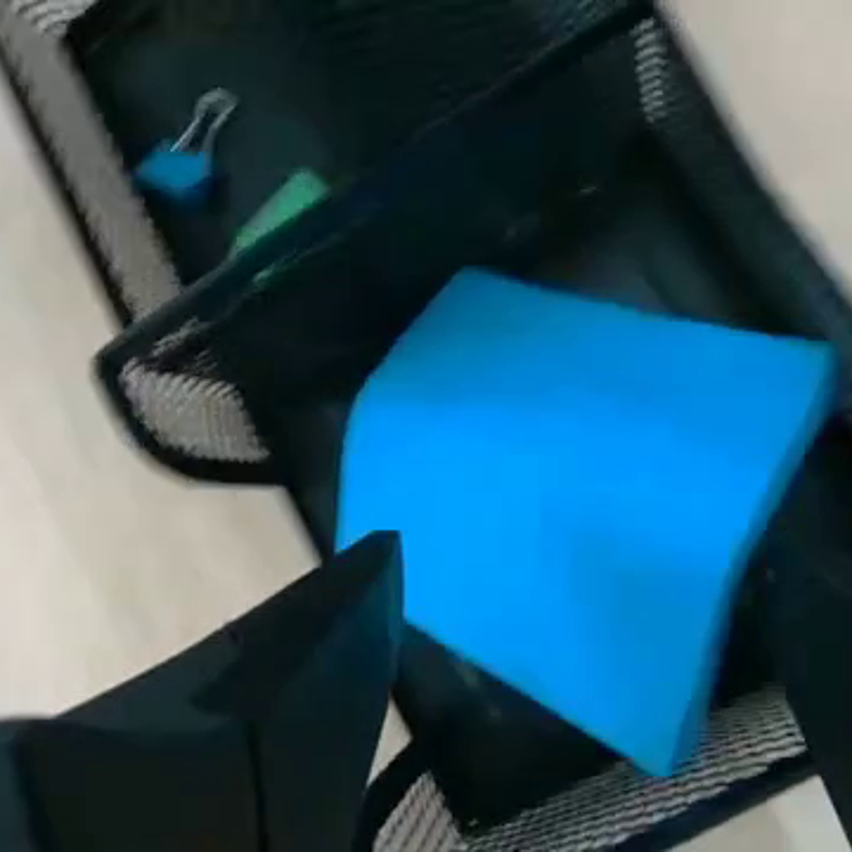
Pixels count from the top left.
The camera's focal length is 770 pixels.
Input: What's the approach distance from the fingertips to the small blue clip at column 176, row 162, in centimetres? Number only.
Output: 9.4
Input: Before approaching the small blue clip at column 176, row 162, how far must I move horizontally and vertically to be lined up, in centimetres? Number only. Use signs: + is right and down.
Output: (-8.8, -5.2)
